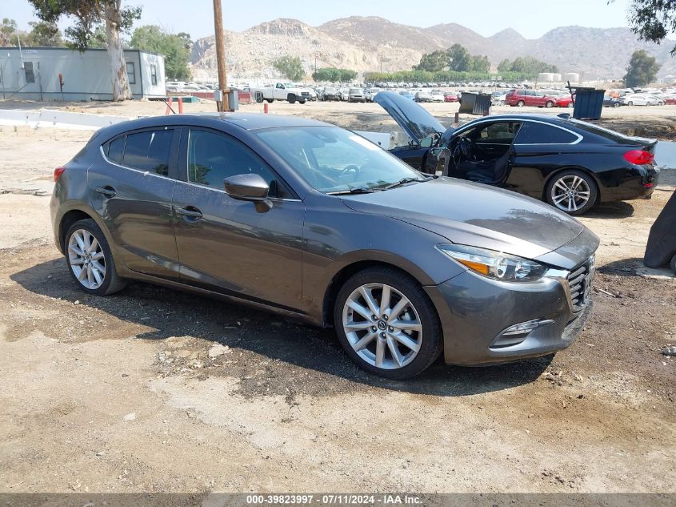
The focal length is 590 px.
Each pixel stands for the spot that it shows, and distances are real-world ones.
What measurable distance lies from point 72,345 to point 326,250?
2147 mm

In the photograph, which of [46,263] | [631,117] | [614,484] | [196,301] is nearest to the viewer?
[614,484]

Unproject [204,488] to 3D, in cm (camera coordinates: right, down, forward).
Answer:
(-64, 112, 279)

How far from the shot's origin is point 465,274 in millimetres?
3418

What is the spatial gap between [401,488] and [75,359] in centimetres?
262

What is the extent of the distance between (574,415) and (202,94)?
5326 centimetres

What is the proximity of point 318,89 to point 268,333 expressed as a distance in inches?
2284

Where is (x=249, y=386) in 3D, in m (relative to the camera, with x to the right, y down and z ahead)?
(-0.57, 0.85, 3.77)

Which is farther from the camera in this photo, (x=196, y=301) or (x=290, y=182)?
(x=196, y=301)

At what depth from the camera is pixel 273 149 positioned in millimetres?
4262

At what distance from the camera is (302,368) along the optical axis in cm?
398

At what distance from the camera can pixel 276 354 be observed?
4.20m

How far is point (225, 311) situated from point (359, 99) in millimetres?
50582

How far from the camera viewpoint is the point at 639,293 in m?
5.41

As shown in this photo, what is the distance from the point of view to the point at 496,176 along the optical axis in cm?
911

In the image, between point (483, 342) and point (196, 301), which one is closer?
point (483, 342)

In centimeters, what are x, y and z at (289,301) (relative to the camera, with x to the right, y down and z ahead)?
(-34, 34, 410)

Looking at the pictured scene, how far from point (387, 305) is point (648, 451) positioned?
5.29 ft

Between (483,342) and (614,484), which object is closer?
(614,484)

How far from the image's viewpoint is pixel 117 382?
3.85 m

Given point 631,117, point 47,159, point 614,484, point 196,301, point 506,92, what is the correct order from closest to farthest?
point 614,484
point 196,301
point 47,159
point 631,117
point 506,92

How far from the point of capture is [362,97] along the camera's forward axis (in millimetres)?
53406

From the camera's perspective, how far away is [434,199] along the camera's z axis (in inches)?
161
